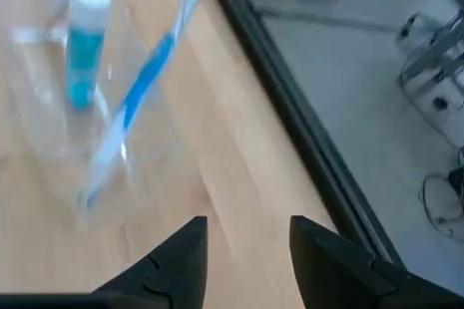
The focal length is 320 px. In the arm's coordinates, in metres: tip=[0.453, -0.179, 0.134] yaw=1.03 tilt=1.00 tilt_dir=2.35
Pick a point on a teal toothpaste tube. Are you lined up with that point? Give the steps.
Teal toothpaste tube: at (83, 47)
Where the gripper would land if lowered straight down: (161, 305)
Offset right in the picture: about -0.080 m
Offset up in the picture: about 0.132 m
Picture right, in the arm's axes = (cos(yaw), sin(yaw)) = (cos(1.03), sin(1.03)) = (0.515, 0.857)
Picture up, in the arm's axes = (-sin(yaw), cos(yaw)) = (-0.857, 0.515)
Move = offset right * picture right + offset up * picture up = -0.080 * (0.515, 0.857) + 0.132 * (-0.857, 0.515) = (-0.154, -0.001) m
Goal = tip + move = (0.453, -0.179) + (-0.154, -0.001) = (0.299, -0.180) m
Length of the move = sqrt((-0.154)^2 + (-0.001)^2) = 0.154 m
Lined up (within 0.02 m)? 0.154 >= 0.02, so no
